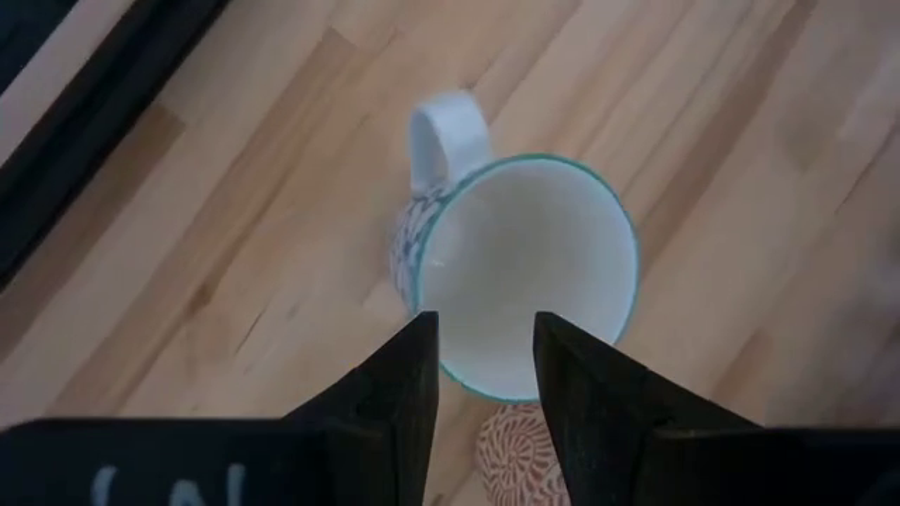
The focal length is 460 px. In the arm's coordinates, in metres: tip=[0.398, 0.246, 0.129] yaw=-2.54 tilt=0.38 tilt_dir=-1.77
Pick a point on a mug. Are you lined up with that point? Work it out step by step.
Mug: pixel (551, 252)
Going straight down, the gripper lands at: (400, 272)
Offset right in the picture ≈ 0.039 m
Offset up in the picture ≈ 0.017 m
Picture right, in the arm's axes = (cos(yaw), sin(yaw)) = (cos(-2.54), sin(-2.54)) = (-0.824, -0.566)
Picture up, in the arm's axes = (-sin(yaw), cos(yaw)) = (0.566, -0.824)
Move = offset right × picture right + offset up × picture up = 0.039 × (-0.824, -0.566) + 0.017 × (0.566, -0.824) = (-0.023, -0.036) m
New position = tip + move = (0.398, 0.246) + (-0.023, -0.036) = (0.375, 0.210) m
Distance to move = √((-0.023)² + (-0.036)²) = 0.043 m
Lined up (within 0.02 m)? 0.043 ≥ 0.02, so no
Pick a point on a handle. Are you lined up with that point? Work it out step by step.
Handle: pixel (452, 152)
Going straight down, the gripper lands at: (400, 272)
Offset right in the picture ≈ 0.002 m
Offset up in the picture ≈ 0.050 m
Picture right, in the arm's axes = (cos(yaw), sin(yaw)) = (cos(-2.54), sin(-2.54)) = (-0.824, -0.566)
Picture up, in the arm's axes = (-sin(yaw), cos(yaw)) = (0.566, -0.824)
Move = offset right × picture right + offset up × picture up = 0.002 × (-0.824, -0.566) + 0.050 × (0.566, -0.824) = (0.027, -0.042) m
New position = tip + move = (0.398, 0.246) + (0.027, -0.042) = (0.425, 0.204) m
Distance to move = √(0.027² + (-0.042)²) = 0.050 m
Lined up (within 0.02 m)? 0.050 ≥ 0.02, so no
